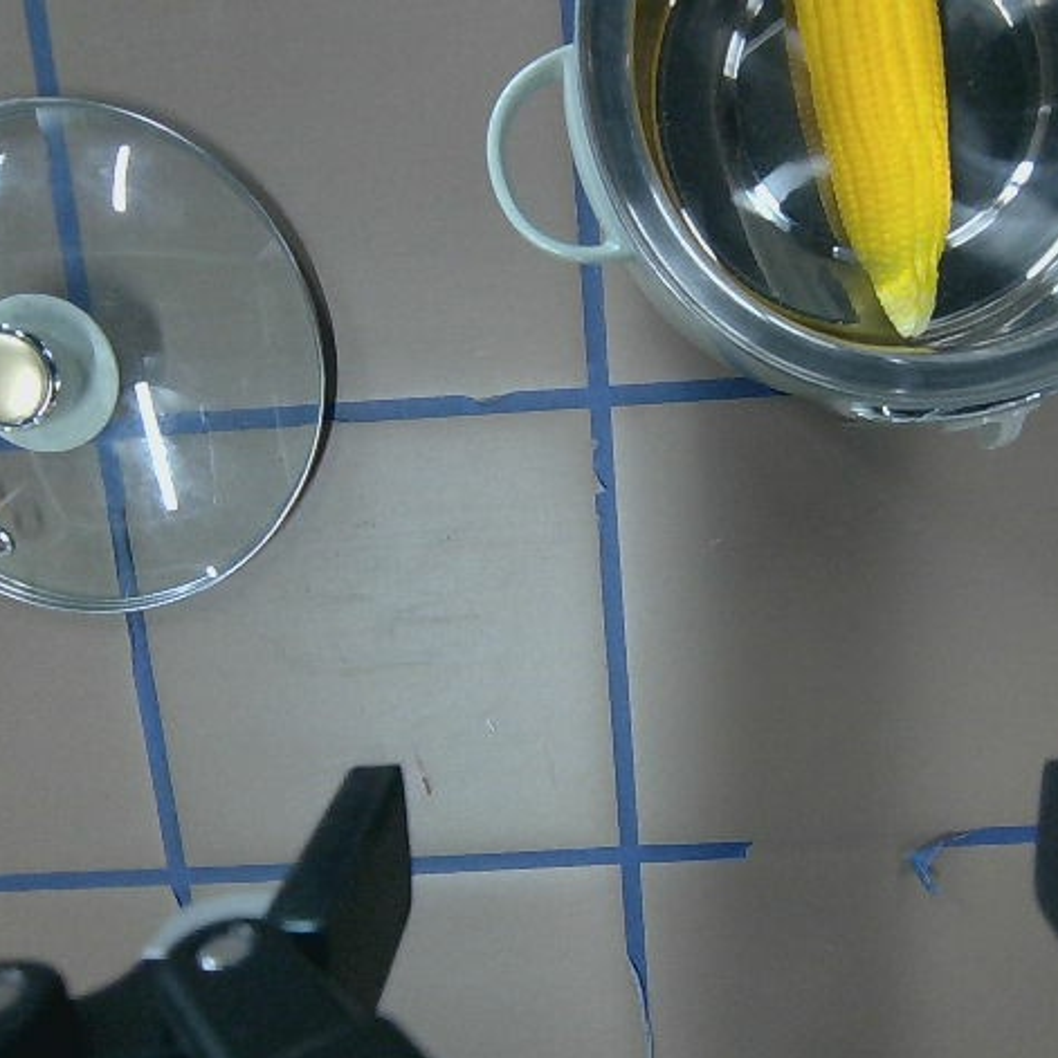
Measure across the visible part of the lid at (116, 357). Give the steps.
Actual size ≈ 23.7 cm
Edge pixels: (116, 108), (116, 609)
Apparent size = 609 - 108 = 501 px
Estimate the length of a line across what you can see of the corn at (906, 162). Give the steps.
Actual size ≈ 4.4 cm
Edge pixels: (831, 171), (949, 158)
Apparent size = sqrt((949 - 831)^2 + (171 - 158)^2) = 119 px
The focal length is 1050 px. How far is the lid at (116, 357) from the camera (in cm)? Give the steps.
Depth = focal length * actual size / apparent size = 1050 * 23.7 / 501 = 49.7 cm
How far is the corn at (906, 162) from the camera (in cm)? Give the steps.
Depth = focal length * actual size / apparent size = 1050 * 4.4 / 119 = 38.8 cm
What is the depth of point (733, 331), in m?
0.363
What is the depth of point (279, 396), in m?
0.501
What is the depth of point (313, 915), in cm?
10.8
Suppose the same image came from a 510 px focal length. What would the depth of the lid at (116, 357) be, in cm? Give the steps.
Depth = focal length * actual size / apparent size = 510 * 23.7 / 501 = 24.1 cm
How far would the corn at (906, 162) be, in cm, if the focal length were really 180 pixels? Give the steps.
Depth = focal length * actual size / apparent size = 180 * 4.4 / 119 = 6.7 cm
